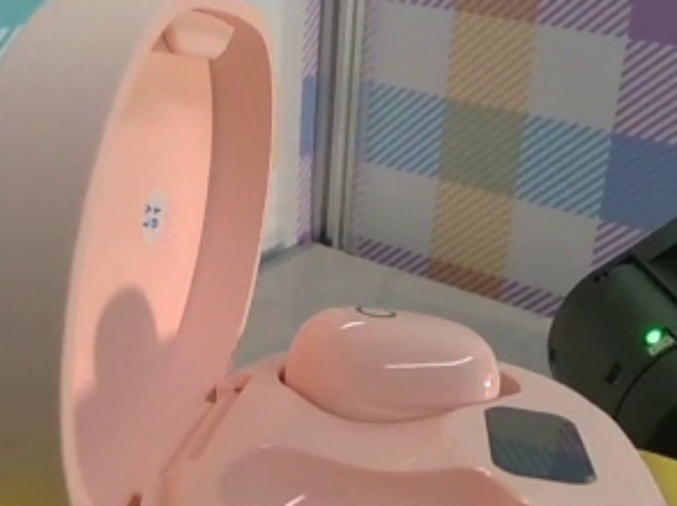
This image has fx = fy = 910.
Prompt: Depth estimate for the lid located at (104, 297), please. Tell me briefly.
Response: The distance between the lens and the lid located at (104, 297) is 0.078 metres.

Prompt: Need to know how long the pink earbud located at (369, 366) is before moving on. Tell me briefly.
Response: Taking its longest dimension, the pink earbud located at (369, 366) measures about 0.020 metres.

